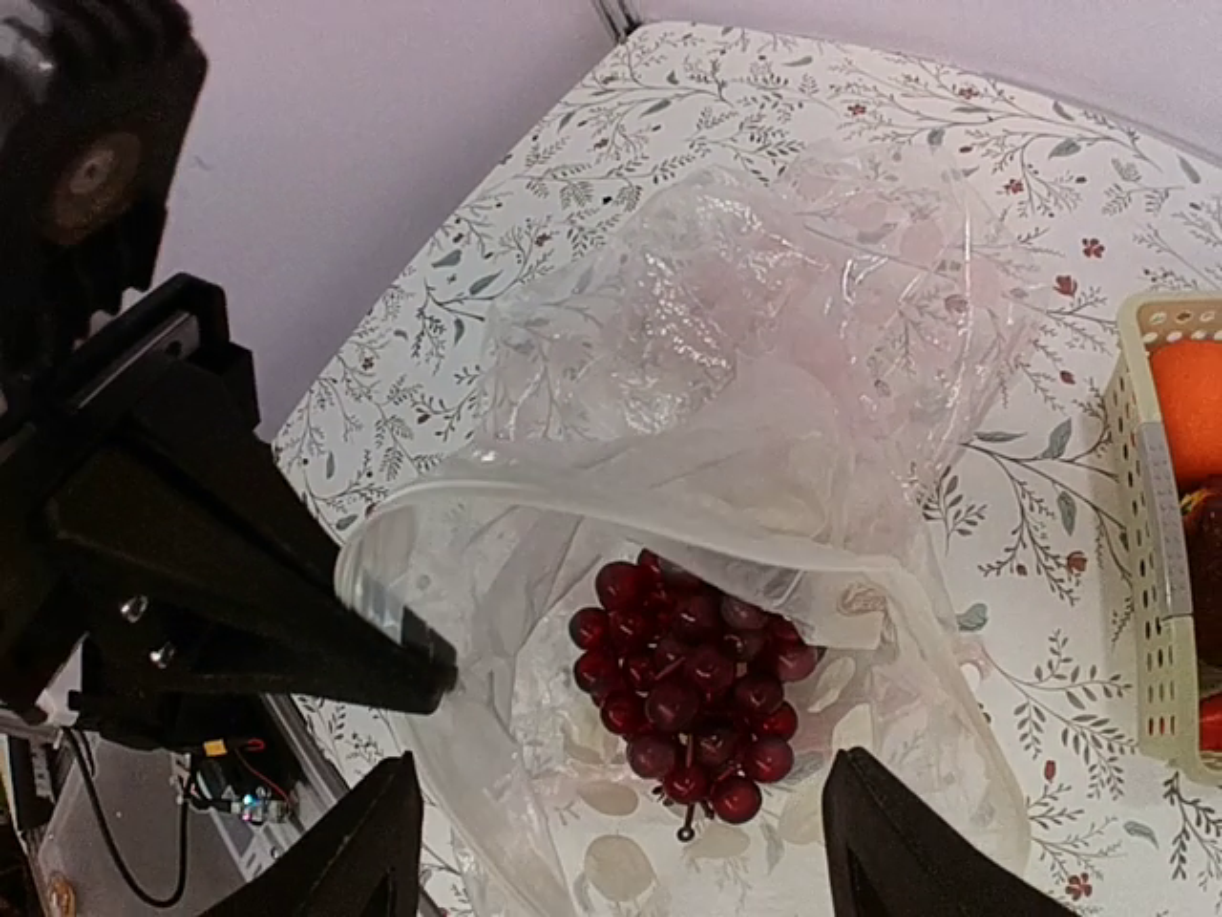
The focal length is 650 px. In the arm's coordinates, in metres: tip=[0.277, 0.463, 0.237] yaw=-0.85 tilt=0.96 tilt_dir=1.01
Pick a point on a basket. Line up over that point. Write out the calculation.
Basket: at (1159, 319)
Going straight down, the gripper lands at: (804, 755)
Error right in the picture ≈ 0.209 m
Error up in the picture ≈ 0.157 m
Picture right, in the arm's axes = (cos(yaw), sin(yaw)) = (cos(-0.85), sin(-0.85)) = (0.660, -0.751)
Picture up, in the arm's axes = (-sin(yaw), cos(yaw)) = (0.751, 0.660)
Move = error right * picture right + error up * picture up = 0.209 * (0.660, -0.751) + 0.157 * (0.751, 0.660) = (0.256, -0.053) m
Goal = tip + move = (0.277, 0.463) + (0.256, -0.053) = (0.533, 0.410) m
Distance to move = sqrt(0.256^2 + (-0.053)^2) = 0.261 m
Already lined up (within 0.02 m)? 0.261 >= 0.02, so no
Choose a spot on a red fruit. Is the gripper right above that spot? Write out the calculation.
Red fruit: at (770, 755)
Going straight down, the gripper lands at: (804, 755)
Error right in the picture ≈ -0.007 m
Error up in the picture ≈ 0.002 m
Picture right, in the arm's axes = (cos(yaw), sin(yaw)) = (cos(-0.85), sin(-0.85)) = (0.660, -0.751)
Picture up, in the arm's axes = (-sin(yaw), cos(yaw)) = (0.751, 0.660)
Move = error right * picture right + error up * picture up = -0.007 * (0.660, -0.751) + 0.002 * (0.751, 0.660) = (-0.003, 0.007) m
Goal = tip + move = (0.277, 0.463) + (-0.003, 0.007) = (0.274, 0.470) m
Distance to move = sqrt((-0.003)^2 + 0.007^2) = 0.008 m
Lined up (within 0.02 m)? 0.008 < 0.02, so yes
